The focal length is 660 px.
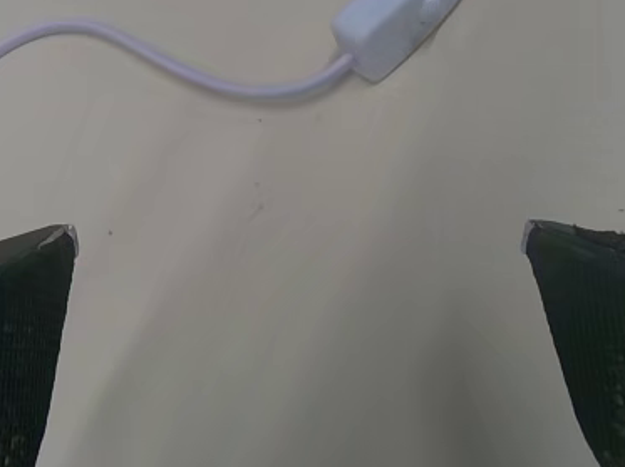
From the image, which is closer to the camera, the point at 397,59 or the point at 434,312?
the point at 434,312

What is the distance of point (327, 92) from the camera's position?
20.3 cm

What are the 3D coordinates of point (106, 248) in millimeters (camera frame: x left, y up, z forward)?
(62, -5, 193)

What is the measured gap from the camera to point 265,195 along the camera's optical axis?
19.2 centimetres

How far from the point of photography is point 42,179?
207 millimetres

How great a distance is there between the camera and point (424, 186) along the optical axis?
18.5 centimetres

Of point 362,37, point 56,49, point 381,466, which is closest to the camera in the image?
point 381,466

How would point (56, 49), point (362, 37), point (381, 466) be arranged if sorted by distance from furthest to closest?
point (56, 49) > point (362, 37) > point (381, 466)

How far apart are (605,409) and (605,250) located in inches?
0.76

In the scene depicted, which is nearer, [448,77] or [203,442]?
[203,442]

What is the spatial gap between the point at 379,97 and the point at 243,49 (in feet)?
0.16

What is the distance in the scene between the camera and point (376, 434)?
6.25 inches

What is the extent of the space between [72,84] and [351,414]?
0.14 m

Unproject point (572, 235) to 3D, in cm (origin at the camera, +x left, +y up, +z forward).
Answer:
(-3.5, 0.0, 9.4)

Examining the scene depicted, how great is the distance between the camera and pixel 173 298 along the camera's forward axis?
0.603 ft

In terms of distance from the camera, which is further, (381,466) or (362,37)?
(362,37)

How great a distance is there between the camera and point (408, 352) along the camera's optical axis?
16.6cm

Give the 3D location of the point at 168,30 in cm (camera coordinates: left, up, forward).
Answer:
(5.0, 7.1, 22.3)

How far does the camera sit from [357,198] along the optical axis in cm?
18.7

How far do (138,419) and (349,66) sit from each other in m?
0.12

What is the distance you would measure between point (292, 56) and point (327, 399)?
0.11 m

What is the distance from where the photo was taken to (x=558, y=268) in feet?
0.31

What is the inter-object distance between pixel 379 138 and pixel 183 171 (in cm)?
6.0
